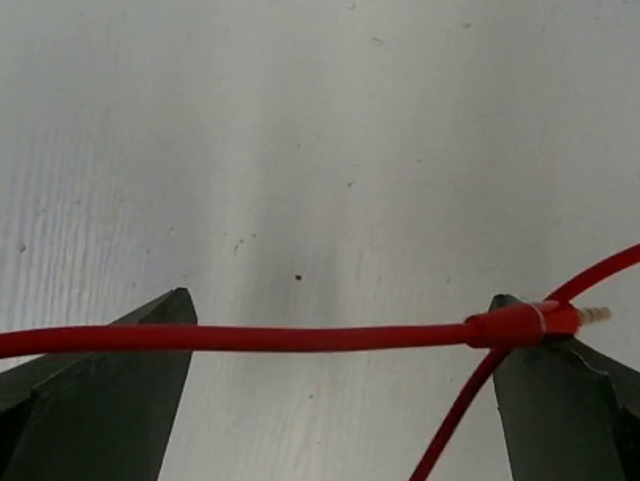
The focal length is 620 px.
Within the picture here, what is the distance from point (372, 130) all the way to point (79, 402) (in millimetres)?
209

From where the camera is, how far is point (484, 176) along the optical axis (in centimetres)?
28.9

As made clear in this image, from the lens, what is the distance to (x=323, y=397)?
27.7 cm

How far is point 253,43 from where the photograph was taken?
27.6cm

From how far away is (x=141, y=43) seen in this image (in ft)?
0.883

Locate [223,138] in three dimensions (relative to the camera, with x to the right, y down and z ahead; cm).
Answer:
(-4.2, -4.4, 27.3)

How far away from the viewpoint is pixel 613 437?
0.079m

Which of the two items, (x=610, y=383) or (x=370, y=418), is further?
(x=370, y=418)

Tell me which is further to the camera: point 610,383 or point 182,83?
point 182,83

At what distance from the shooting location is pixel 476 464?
287 millimetres

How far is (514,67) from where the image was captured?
292 mm

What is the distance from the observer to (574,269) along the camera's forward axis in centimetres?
29.5

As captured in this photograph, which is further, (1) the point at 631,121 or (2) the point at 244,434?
(1) the point at 631,121

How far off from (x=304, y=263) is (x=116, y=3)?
0.136 meters

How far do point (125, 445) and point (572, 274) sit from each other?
241mm

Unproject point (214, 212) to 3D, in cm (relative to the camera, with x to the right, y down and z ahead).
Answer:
(-4.5, -1.2, 27.2)

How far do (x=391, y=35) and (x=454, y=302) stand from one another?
127 mm
